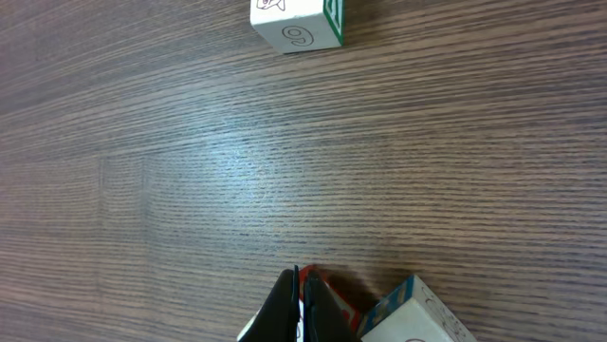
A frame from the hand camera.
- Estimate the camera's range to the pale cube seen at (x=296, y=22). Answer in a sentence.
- The distance between the lens and the pale cube seen at (x=296, y=22) is 11.7 cm.
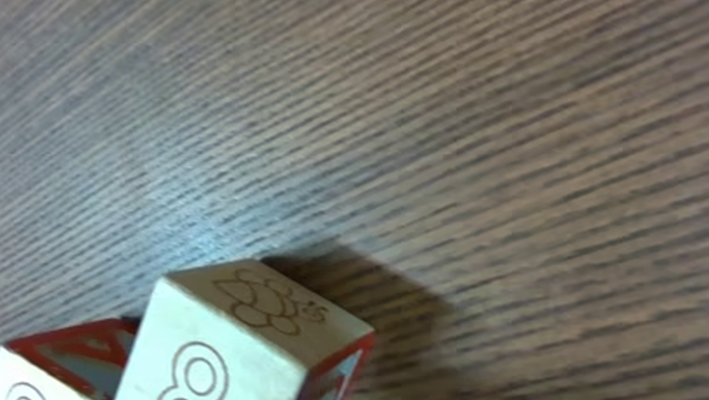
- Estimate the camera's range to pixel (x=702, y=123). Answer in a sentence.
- The distance between the lens and pixel (x=702, y=123) is 8.8 cm.
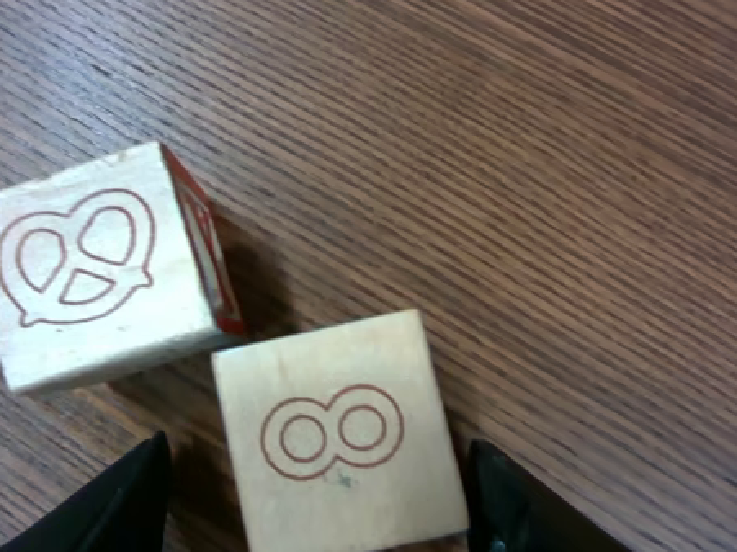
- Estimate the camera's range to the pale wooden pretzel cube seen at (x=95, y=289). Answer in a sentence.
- The distance between the lens and the pale wooden pretzel cube seen at (x=95, y=289) is 7.0 cm.
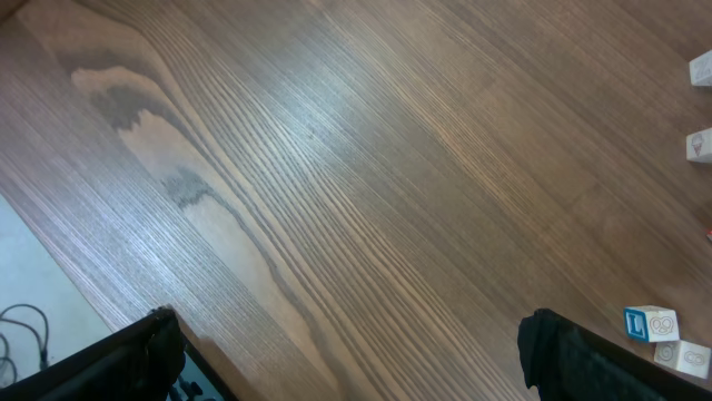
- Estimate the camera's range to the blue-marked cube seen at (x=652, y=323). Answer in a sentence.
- The distance between the lens and the blue-marked cube seen at (x=652, y=323) is 36.0 cm.
